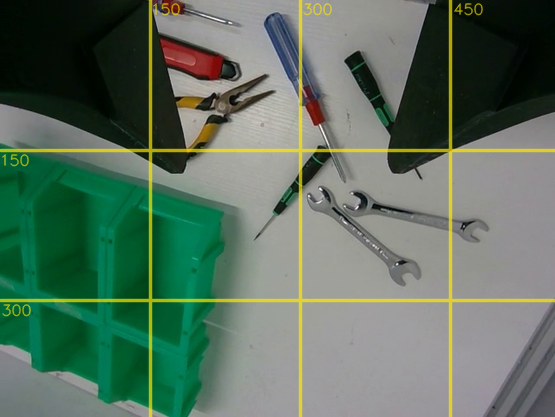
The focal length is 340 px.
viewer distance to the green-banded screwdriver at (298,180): 37.6 cm
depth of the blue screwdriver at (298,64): 34.3 cm
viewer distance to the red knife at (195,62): 36.7 cm
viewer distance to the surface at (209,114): 39.7 cm
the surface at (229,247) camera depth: 44.0 cm
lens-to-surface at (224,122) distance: 39.4 cm
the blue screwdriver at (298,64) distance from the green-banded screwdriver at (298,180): 12.0 cm
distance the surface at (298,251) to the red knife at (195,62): 24.7 cm
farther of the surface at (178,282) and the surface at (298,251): the surface at (178,282)
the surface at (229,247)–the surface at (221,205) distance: 5.8 cm
